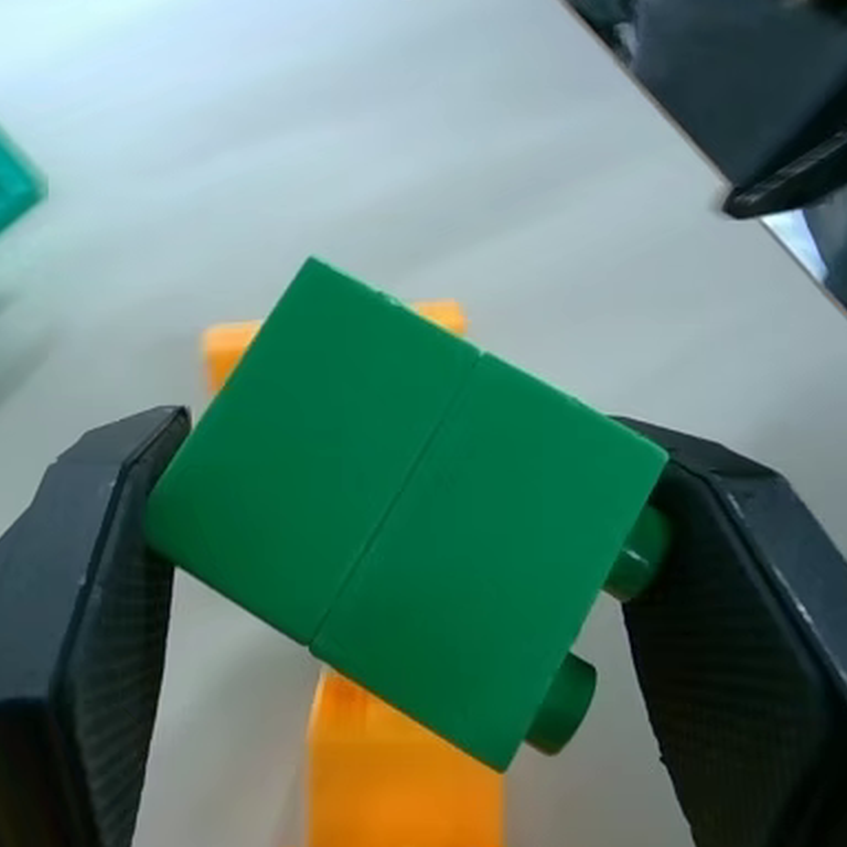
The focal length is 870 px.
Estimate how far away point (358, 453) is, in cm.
8.2
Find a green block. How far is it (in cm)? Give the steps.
Location: (411, 506)
Edges: (224, 389), (586, 613)
Size in the image = sqrt((586 - 224)^2 + (613 - 389)^2) = 426 px
Physical size: about 3.9 cm
Depth = focal length * physical size / size in the image = 870 * 3.9 / 426 = 8.0 cm
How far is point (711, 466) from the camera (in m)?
0.08
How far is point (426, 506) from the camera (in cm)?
8.1
